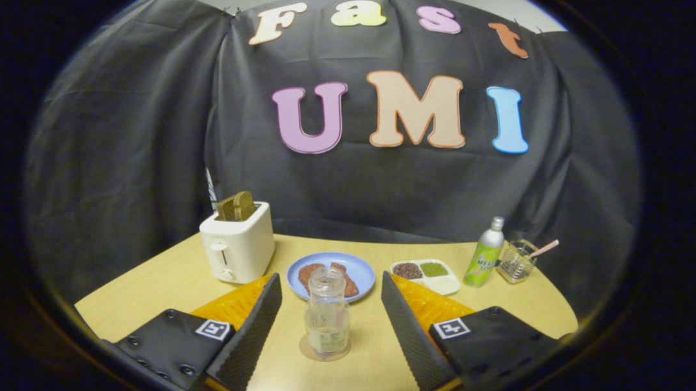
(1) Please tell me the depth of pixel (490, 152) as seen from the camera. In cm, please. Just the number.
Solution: 60.6
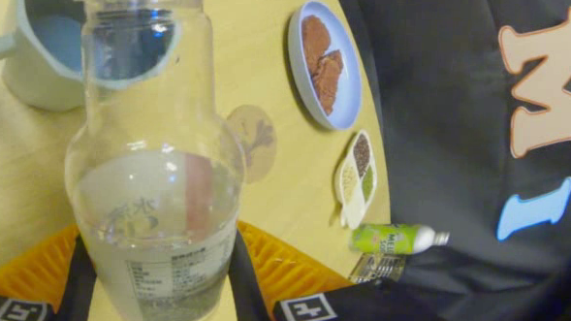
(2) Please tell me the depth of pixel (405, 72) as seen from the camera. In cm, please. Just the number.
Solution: 74.8
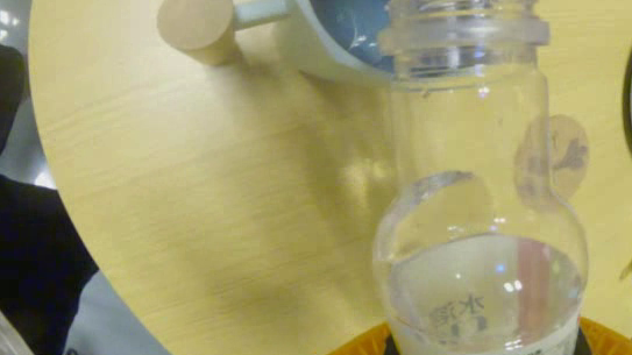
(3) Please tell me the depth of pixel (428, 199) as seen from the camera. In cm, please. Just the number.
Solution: 9.0
